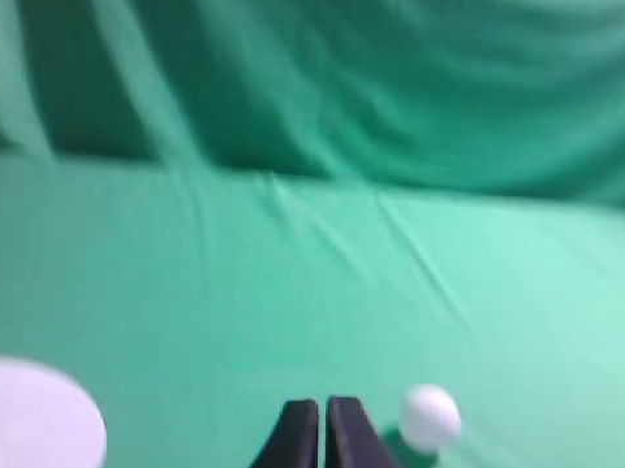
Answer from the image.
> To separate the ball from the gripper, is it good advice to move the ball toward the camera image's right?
Yes
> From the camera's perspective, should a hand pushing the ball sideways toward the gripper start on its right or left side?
Right
